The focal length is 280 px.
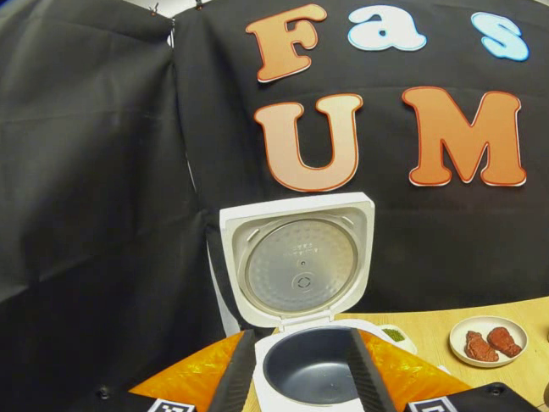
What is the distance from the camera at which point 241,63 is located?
830mm

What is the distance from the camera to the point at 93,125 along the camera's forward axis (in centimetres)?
57.7

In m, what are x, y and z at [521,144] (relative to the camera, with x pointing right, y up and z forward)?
(0.643, 0.206, 0.476)

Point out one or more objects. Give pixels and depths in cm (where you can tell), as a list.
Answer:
- small green dish [396,333]
- dark inner pot [308,364]: 43.4 cm

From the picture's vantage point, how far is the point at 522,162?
19.11 inches

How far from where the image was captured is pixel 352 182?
2.390 ft

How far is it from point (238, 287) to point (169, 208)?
0.529 meters

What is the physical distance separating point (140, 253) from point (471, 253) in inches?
36.84

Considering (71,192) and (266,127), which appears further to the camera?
(266,127)

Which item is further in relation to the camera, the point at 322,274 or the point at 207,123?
the point at 207,123

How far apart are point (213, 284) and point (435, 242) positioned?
0.803 metres

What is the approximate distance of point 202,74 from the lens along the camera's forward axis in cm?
88.6

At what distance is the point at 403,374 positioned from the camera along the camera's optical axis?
8.2 centimetres

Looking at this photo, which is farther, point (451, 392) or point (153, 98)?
point (153, 98)

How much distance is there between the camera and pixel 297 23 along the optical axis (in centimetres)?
71.8

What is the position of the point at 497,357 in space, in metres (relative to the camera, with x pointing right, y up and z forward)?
(0.455, -0.346, 0.327)

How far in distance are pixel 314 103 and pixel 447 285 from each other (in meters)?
0.723

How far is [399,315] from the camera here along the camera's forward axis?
62.5cm
